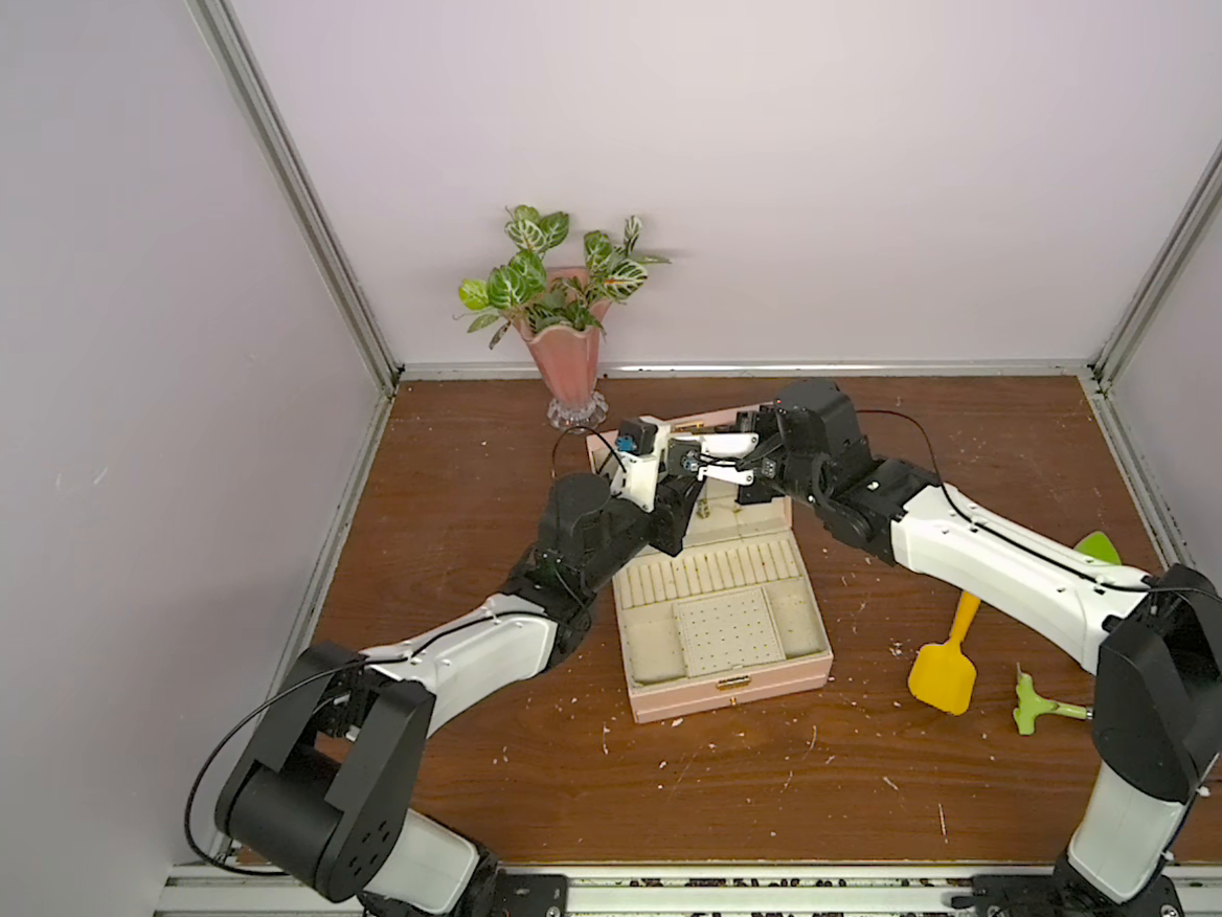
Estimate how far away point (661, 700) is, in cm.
83.5
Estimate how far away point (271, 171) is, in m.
0.958
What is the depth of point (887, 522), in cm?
60.5
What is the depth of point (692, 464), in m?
0.706
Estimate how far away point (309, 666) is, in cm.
47.6
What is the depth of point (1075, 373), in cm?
124.9
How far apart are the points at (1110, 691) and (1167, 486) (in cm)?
80.0
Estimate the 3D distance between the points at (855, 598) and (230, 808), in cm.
71.0
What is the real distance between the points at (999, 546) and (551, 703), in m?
0.573
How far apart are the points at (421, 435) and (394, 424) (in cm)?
5.3
